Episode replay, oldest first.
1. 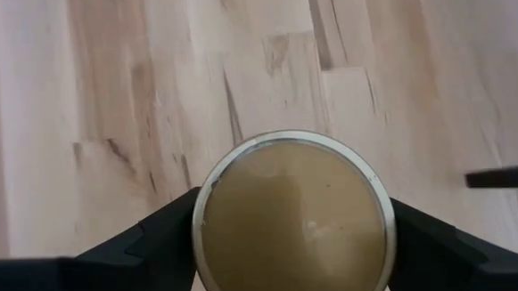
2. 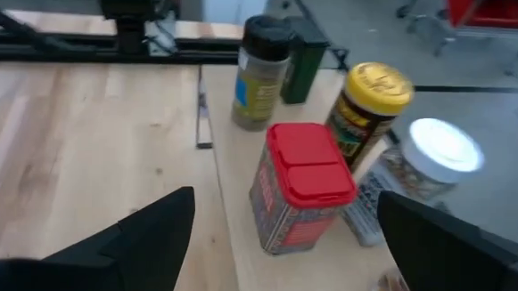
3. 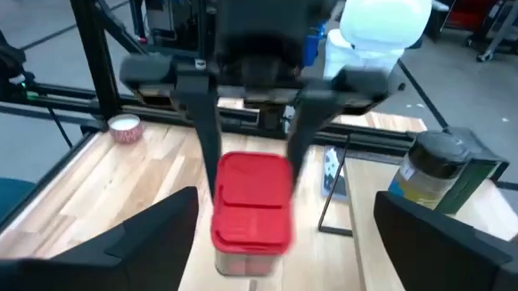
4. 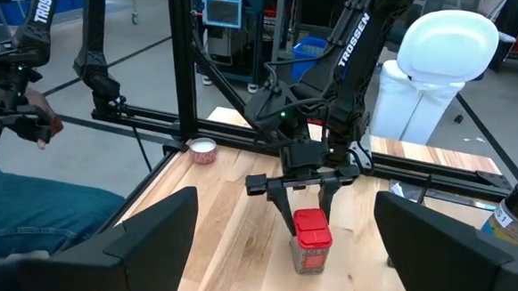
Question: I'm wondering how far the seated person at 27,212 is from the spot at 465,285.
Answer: about 27.5 in

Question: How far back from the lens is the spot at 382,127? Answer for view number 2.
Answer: about 8.5 in

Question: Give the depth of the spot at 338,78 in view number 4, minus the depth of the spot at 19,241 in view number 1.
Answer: 11.6 in

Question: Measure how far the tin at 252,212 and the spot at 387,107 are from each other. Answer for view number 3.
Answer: about 95.9 in

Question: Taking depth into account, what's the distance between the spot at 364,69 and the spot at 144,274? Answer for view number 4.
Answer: about 19.9 in

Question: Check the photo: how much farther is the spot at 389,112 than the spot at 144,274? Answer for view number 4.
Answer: about 68.9 in

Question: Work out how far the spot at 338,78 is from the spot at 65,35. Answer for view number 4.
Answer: about 174.6 in

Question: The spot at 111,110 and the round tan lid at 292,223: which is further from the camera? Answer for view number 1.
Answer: the spot at 111,110

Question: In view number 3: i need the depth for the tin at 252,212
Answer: about 6.8 in

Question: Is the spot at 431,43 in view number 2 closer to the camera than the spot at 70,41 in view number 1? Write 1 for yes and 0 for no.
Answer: 0

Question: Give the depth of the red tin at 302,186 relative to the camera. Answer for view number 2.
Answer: about 6.6 in

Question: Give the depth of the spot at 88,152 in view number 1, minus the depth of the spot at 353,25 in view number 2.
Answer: -98.3 in

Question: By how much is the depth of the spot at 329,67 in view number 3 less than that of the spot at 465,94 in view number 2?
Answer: 15.6 in

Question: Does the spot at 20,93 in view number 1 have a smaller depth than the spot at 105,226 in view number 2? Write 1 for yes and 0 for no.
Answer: 1

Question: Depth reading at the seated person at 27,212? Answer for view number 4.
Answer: about 21.7 in

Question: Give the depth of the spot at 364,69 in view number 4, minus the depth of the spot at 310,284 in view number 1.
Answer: 16.5 in

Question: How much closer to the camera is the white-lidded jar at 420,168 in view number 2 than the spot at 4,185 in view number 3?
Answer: 15.0 in

